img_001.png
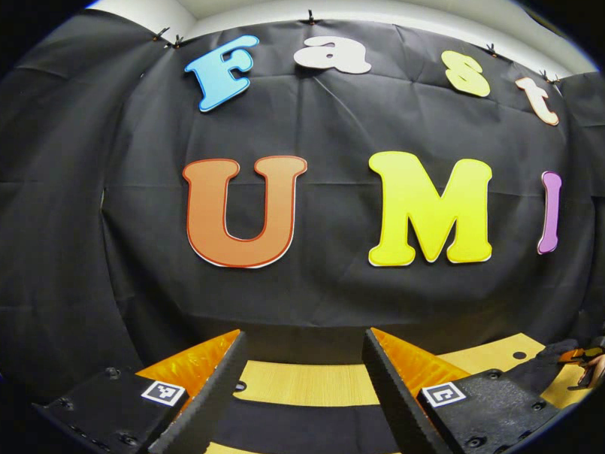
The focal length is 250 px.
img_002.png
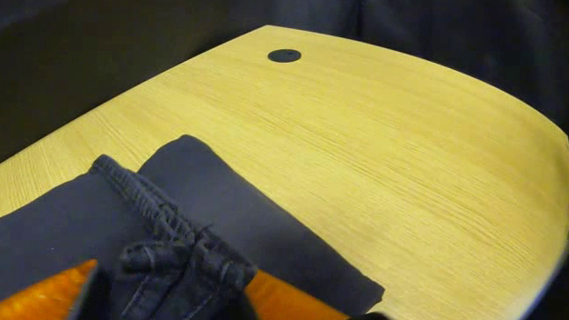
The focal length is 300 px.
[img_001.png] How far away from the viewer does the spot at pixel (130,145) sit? 51.3cm
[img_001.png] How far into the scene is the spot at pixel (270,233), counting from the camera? 51.8cm
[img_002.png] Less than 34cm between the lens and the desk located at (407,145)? yes
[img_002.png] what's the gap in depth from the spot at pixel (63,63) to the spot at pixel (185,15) 11.5cm
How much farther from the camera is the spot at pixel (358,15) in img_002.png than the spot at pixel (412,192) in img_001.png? 17.6cm
